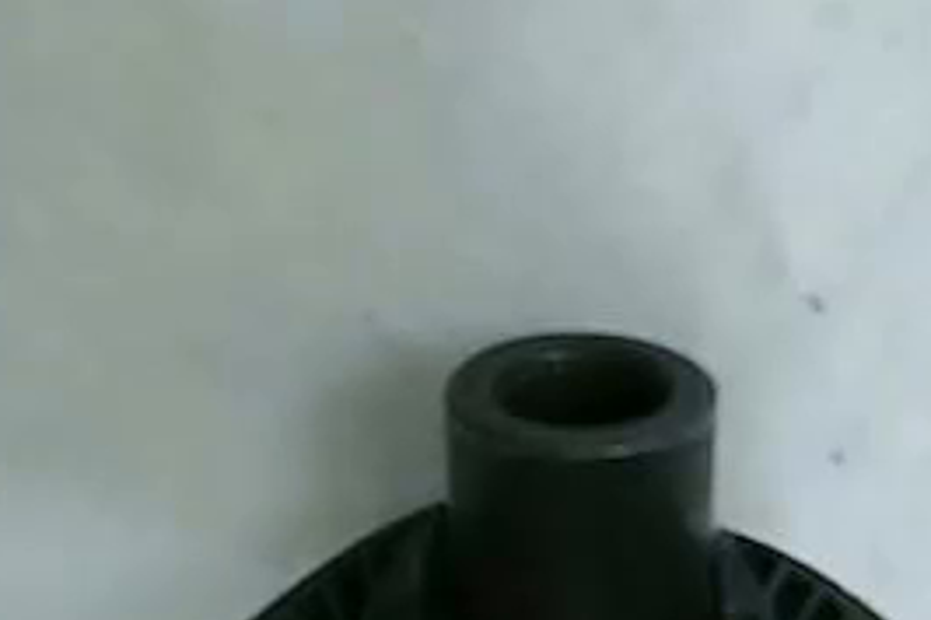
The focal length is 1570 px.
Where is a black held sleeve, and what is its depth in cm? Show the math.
Location: (575, 600)
Edge pixels: (456, 600), (712, 600)
Size in pixels = 712 − 456 = 256 px
Actual size ≈ 1.9 cm
Depth = focal length × actual size ÷ size in pixels = 1570 × 1.9 ÷ 256 = 11.7 cm
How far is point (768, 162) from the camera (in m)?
0.12
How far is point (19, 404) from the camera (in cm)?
12.3
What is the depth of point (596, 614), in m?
0.11
